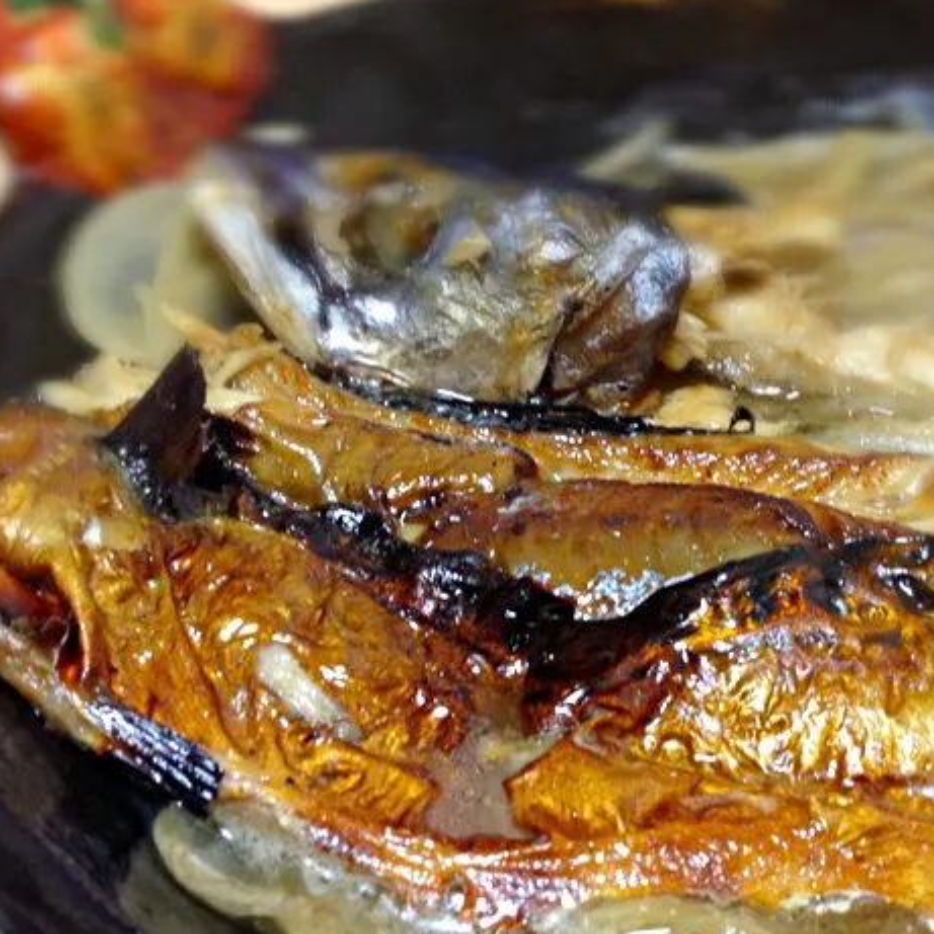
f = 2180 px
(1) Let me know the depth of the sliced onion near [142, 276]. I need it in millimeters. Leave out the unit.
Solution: 326
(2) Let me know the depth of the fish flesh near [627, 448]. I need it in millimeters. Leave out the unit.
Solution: 289
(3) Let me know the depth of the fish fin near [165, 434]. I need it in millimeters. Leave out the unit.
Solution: 274
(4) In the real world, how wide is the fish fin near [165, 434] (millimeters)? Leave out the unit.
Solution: 11
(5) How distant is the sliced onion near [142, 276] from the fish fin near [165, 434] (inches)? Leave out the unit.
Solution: 2.4
